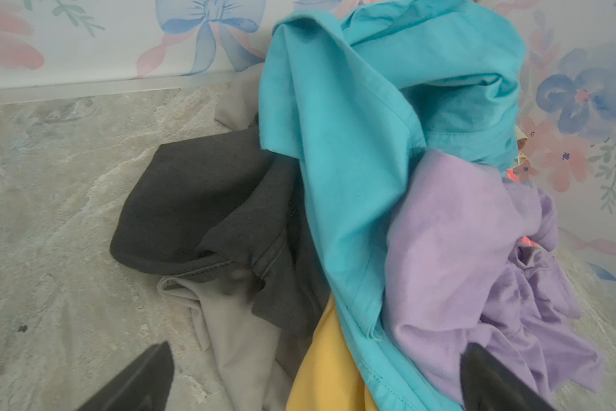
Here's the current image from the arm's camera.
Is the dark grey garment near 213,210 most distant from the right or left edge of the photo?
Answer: right
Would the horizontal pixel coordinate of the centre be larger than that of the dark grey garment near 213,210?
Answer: yes
